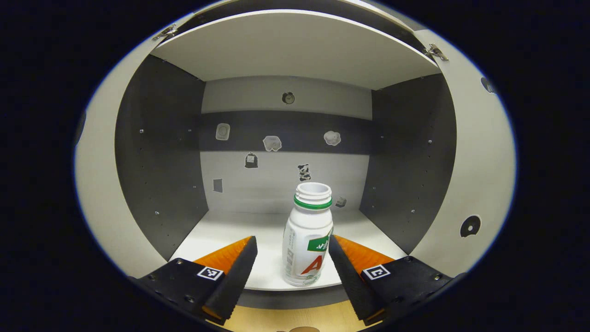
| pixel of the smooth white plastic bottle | x=307, y=235 |
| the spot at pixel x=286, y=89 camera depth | 13.3 inches |
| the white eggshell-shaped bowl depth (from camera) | can't see any white eggshell-shaped bowl |
